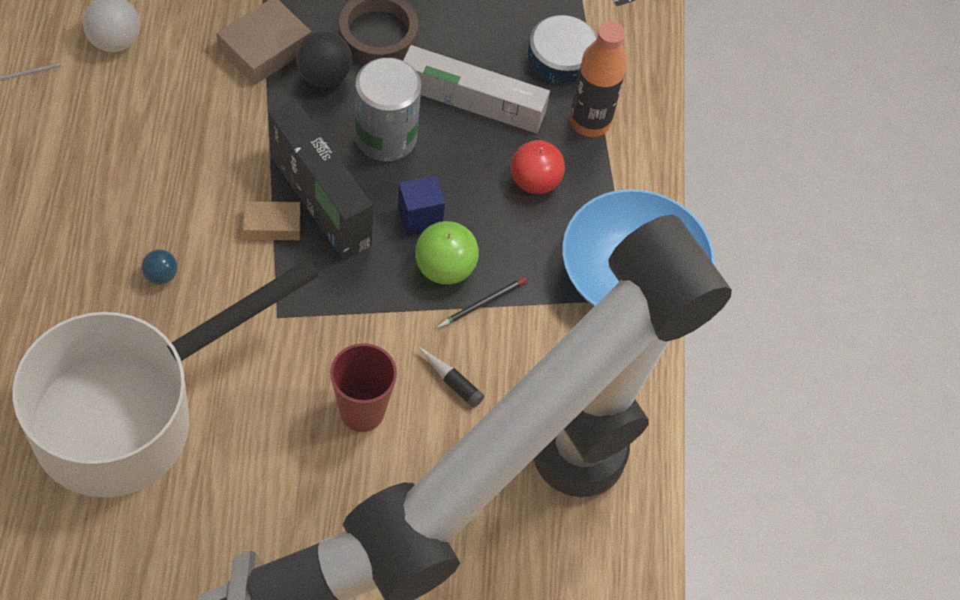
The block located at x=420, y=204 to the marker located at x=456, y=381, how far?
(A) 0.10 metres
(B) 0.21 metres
(B) 0.21 metres
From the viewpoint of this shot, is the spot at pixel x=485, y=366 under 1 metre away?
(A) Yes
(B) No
(B) No
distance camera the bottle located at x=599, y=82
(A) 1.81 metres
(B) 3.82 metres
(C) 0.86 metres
(A) 1.81 metres
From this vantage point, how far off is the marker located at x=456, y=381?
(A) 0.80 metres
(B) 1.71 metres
(B) 1.71 metres
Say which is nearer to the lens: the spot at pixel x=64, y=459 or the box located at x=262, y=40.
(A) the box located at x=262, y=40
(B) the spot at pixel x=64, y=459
(B) the spot at pixel x=64, y=459
